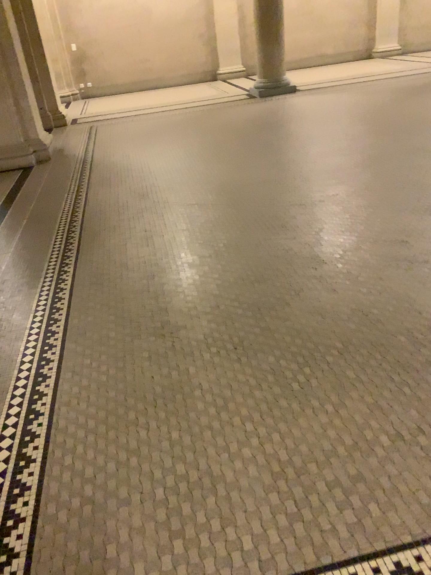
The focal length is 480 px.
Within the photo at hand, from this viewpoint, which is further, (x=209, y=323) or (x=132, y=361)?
(x=209, y=323)

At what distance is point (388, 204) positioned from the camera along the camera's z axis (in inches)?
139

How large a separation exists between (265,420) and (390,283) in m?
1.18

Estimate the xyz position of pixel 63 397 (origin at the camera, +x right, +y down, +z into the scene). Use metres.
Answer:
(-0.65, 0.50, 2.05)

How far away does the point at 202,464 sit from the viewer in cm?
164

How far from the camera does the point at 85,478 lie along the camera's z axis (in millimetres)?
1645

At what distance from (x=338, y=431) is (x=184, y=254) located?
1770 mm

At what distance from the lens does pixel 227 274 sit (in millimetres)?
2863

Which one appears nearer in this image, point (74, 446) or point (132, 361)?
point (74, 446)

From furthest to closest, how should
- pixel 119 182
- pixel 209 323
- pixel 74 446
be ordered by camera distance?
1. pixel 119 182
2. pixel 209 323
3. pixel 74 446

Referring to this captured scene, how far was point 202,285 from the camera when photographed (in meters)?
2.78

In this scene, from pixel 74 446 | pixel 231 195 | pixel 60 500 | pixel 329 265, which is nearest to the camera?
pixel 60 500

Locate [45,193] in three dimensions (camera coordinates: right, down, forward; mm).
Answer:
(-1709, -887, 4805)

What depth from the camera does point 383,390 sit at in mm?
1859

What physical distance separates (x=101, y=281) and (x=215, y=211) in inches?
49.1

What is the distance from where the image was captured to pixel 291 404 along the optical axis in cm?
185

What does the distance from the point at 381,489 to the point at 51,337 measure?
172 centimetres

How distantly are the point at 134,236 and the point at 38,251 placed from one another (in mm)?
714

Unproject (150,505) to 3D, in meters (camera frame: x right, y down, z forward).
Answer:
(-0.20, 0.71, 1.52)

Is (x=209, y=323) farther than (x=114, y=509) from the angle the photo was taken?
Yes

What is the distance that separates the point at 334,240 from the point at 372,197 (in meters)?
0.83

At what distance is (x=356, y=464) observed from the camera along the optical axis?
157 centimetres

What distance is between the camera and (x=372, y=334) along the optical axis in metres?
2.18
